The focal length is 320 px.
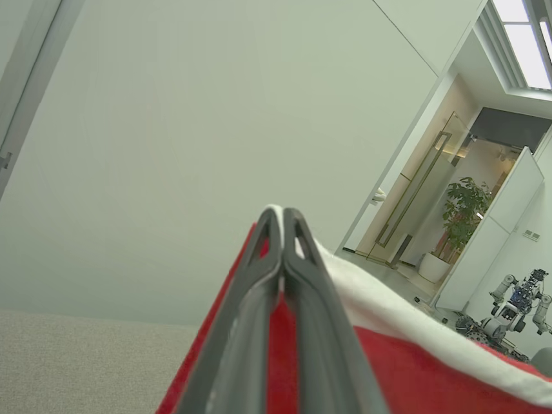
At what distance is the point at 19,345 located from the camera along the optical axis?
0.363 m

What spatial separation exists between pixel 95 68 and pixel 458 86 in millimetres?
4281

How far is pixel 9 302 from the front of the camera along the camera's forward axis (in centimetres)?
66.4

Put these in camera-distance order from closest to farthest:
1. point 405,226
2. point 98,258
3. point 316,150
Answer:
point 98,258 < point 316,150 < point 405,226

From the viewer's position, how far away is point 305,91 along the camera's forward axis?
2.661ft

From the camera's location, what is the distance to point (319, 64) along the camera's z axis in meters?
0.799

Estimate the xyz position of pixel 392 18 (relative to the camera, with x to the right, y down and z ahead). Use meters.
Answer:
(0.319, -0.516, 0.847)

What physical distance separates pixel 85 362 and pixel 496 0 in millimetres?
3568

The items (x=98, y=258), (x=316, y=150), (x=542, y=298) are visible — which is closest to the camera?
(x=98, y=258)

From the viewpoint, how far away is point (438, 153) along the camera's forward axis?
13.313 feet

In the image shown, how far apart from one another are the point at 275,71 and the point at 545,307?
3156mm

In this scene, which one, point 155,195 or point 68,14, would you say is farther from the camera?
point 155,195

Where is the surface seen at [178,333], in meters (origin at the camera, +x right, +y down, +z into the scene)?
(-0.167, 0.218, 0.539)

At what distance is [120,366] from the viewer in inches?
16.31

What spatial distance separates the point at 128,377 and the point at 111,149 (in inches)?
17.53

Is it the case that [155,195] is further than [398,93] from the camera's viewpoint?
No

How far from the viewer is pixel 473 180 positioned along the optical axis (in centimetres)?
421.2

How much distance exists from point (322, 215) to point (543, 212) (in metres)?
3.463

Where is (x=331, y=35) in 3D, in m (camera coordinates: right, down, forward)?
(0.141, -0.432, 0.783)

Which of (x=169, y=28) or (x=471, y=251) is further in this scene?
(x=471, y=251)

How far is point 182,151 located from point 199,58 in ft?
0.669

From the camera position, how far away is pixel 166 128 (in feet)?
2.238

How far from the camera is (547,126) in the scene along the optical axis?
11.399 ft
